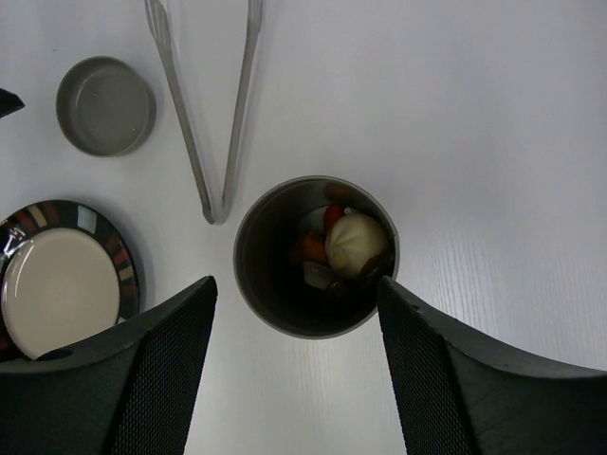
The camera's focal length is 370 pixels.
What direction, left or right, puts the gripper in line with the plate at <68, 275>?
Left.
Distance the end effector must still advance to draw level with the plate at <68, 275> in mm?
157 millimeters.
